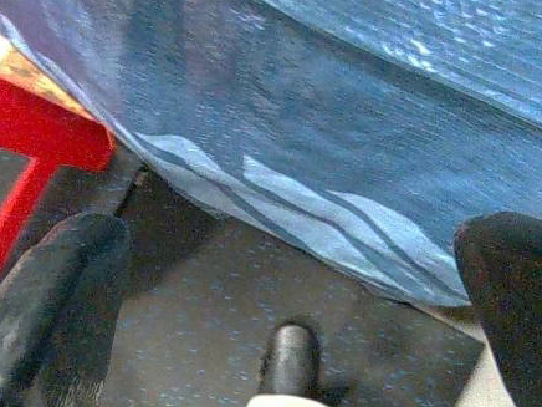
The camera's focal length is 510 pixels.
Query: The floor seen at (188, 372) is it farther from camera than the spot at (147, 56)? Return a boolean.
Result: true
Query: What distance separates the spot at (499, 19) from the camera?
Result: Around 12.4 centimeters.
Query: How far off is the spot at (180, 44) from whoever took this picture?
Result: The camera is 20.0 centimeters from the spot at (180, 44).
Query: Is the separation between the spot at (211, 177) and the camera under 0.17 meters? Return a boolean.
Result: false
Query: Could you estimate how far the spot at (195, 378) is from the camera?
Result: Estimated at 62.4 centimeters.
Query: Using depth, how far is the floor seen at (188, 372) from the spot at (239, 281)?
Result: The distance is about 13.1 centimeters.
